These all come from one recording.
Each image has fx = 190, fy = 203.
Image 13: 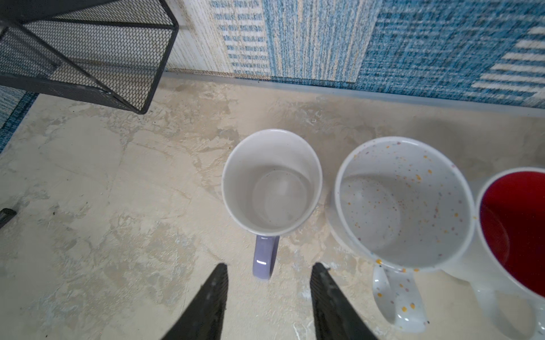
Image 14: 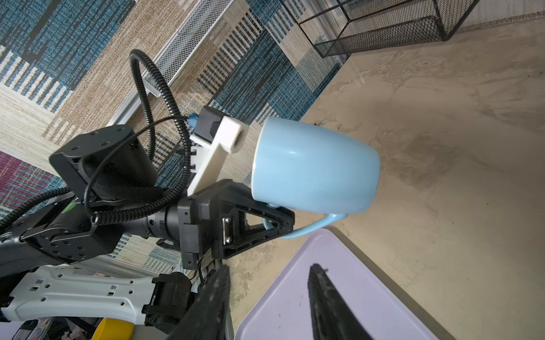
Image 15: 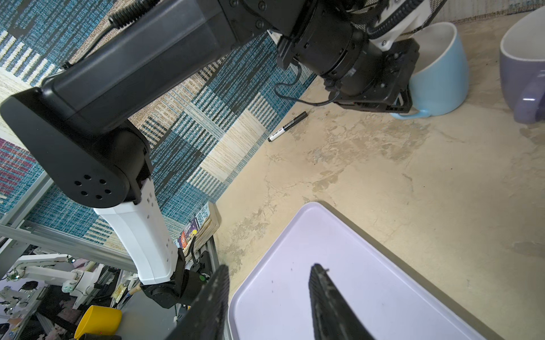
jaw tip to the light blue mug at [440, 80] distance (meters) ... 0.318
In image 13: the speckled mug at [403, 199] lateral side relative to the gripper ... right
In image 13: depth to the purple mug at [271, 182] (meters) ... 0.250
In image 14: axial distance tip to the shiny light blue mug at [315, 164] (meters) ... 0.076
